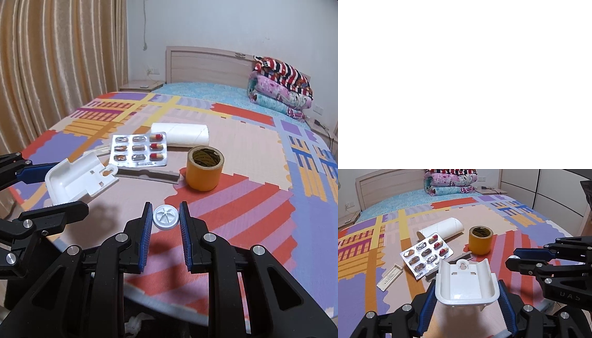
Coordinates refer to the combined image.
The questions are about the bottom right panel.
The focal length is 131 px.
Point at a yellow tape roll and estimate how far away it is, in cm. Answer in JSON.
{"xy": [481, 243], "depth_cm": 24.5}
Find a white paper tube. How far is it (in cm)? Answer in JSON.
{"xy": [441, 230], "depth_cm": 27.7}
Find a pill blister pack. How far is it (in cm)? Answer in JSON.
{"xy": [426, 254], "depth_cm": 23.6}
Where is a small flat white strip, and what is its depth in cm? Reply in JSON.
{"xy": [390, 278], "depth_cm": 20.2}
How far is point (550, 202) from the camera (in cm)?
148.0
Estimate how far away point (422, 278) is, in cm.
21.1
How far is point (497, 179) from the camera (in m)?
2.201
